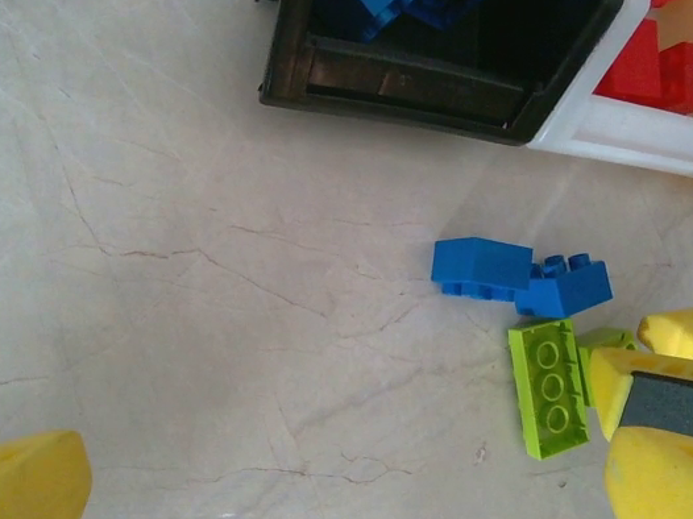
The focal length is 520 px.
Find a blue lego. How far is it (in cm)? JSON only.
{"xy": [473, 266], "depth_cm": 21.4}
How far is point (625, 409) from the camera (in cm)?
20.3
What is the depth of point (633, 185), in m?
0.288
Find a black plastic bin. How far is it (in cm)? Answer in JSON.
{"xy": [488, 78], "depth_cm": 20.3}
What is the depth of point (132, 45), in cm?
20.0
